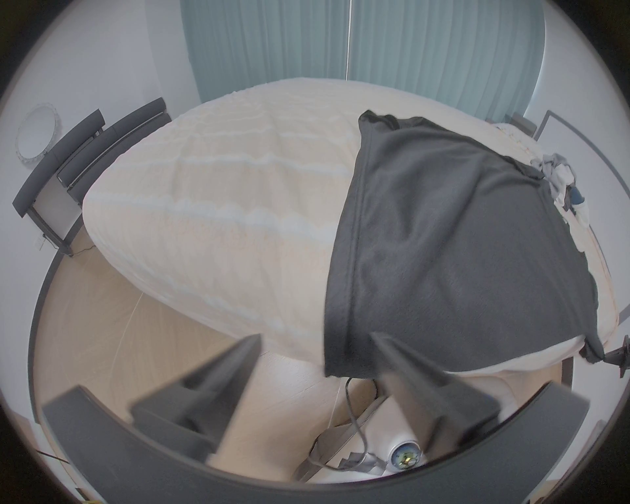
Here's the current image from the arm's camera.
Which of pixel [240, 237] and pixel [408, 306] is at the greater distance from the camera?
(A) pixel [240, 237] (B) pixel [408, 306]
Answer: A
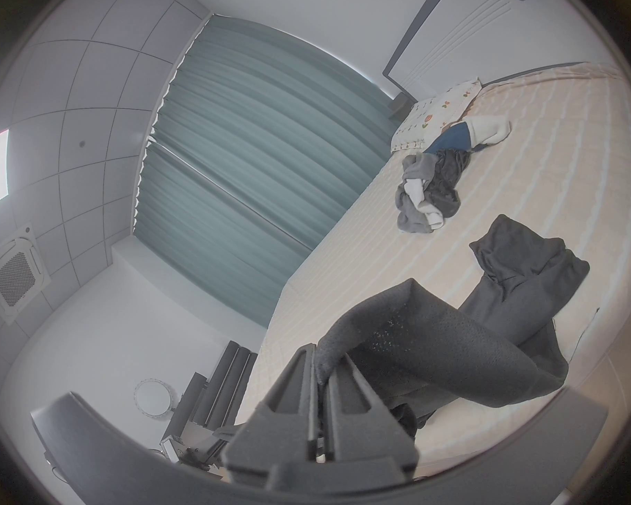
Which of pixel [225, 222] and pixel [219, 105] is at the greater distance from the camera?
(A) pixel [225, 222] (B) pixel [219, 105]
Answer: A
